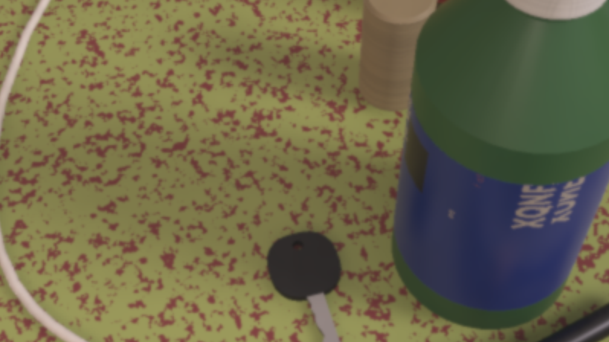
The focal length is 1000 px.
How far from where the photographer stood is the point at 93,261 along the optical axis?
1.232ft

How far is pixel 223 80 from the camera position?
425mm

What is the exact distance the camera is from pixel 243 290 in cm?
36.9

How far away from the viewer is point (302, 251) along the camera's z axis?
374mm

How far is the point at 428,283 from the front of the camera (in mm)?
352

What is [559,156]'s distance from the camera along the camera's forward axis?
274mm

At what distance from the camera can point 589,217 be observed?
31.9cm

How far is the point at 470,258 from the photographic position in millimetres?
324

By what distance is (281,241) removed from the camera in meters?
0.38
